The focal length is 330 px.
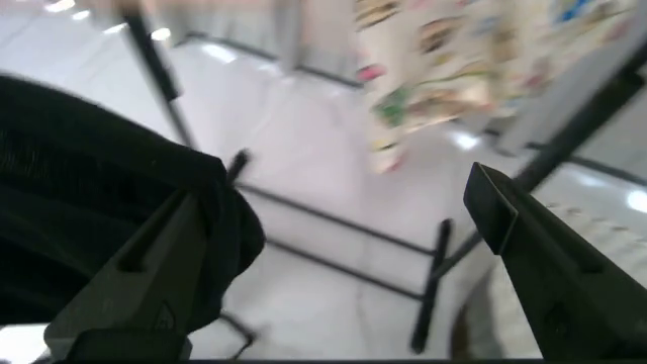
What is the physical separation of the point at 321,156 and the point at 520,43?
0.886 meters

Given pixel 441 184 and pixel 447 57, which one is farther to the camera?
pixel 441 184

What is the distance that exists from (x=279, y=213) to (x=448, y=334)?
603 mm

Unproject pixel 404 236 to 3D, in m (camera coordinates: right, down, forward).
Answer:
(0.261, 0.173, 1.045)

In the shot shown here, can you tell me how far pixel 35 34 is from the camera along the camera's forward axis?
5.039 feet

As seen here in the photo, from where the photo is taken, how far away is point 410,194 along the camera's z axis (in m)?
1.128

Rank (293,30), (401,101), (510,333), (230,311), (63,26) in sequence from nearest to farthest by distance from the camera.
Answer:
(401,101)
(510,333)
(230,311)
(293,30)
(63,26)

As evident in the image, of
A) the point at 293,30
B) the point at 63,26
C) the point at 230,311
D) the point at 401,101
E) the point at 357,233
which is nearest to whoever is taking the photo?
the point at 401,101

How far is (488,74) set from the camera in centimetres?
39.9

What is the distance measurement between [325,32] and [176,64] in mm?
688

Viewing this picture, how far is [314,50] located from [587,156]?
1.100 meters

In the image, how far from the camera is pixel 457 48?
14.64 inches

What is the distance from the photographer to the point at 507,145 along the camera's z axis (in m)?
1.186

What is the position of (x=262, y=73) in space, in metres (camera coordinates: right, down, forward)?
(-0.266, -0.476, 1.440)

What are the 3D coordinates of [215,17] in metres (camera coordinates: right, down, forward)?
(-0.474, -0.725, 1.441)

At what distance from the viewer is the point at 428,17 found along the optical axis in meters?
0.317

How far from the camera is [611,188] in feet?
3.769

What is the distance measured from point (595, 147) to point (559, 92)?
1.029 feet

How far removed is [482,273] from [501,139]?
0.513 m

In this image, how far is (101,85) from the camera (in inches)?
54.00

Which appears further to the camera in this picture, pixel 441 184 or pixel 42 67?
pixel 42 67

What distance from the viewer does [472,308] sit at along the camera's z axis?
0.727 metres

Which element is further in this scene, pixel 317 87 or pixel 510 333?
pixel 317 87
